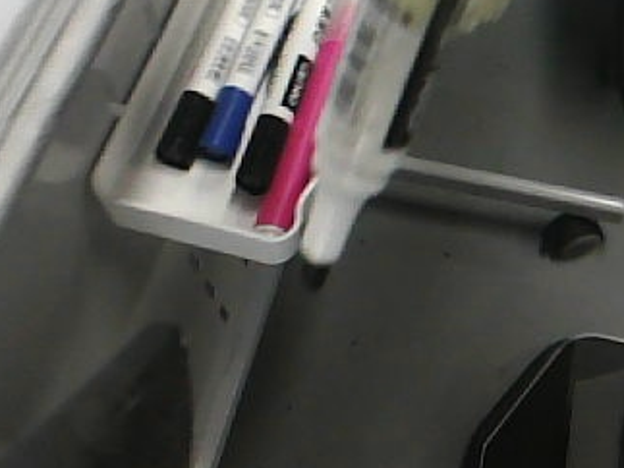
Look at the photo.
Tell me how far into the scene the marker at [180, 142] sits, measured from the camera. Reply in plain English. -> The marker at [180, 142] has a depth from the camera of 400 mm.
What is the forward (approach-axis) distance from the jaw tips to the taped pen at [290, 70]? Reply in plain English. -> In the pointing direction, the distance still to close between the jaws and the taped pen at [290, 70] is 302 mm.
Gripper needs to go left or right to reach the marker at [180, 142]? Reply in plain English. -> In this image, the marker at [180, 142] sits on the gripper's left.
What's the left-right separation from the fingertips to the taped pen at [290, 70]? Reply in plain English. -> Laterally, the taped pen at [290, 70] lies away from the gripper tips by 48 mm to the left.
